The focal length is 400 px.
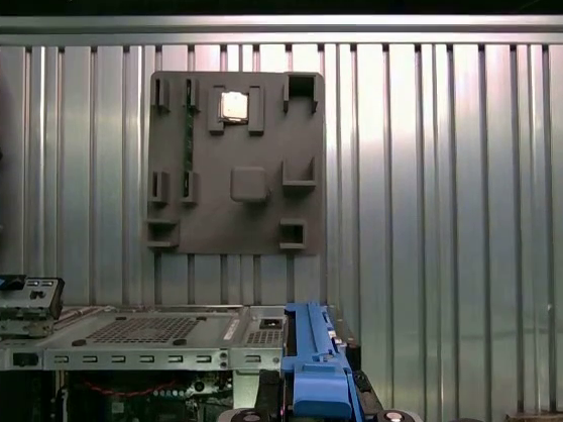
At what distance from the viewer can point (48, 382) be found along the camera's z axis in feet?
1.492

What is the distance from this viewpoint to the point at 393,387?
0.467 meters

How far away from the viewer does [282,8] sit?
4.352 feet

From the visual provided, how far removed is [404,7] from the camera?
1326 mm

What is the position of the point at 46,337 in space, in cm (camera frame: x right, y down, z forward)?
(-19.8, 10.7, 33.8)

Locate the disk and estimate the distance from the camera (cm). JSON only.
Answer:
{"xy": [312, 371], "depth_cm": 13.6}

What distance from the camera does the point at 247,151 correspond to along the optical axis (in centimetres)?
47.3

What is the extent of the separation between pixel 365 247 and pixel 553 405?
0.297m

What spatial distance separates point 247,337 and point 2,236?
1.133 feet

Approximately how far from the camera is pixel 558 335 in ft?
1.532

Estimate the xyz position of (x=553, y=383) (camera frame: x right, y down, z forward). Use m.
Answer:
(0.329, 0.208, 0.465)

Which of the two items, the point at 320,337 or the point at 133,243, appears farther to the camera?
the point at 133,243

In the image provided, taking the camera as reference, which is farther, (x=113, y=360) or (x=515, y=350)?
(x=515, y=350)

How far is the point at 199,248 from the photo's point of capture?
471mm

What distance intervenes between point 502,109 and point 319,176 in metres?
0.242

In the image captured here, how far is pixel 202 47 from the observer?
48.8cm

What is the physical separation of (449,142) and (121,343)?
41.6cm

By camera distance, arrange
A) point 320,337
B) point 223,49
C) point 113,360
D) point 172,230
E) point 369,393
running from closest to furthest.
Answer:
1. point 369,393
2. point 320,337
3. point 113,360
4. point 172,230
5. point 223,49
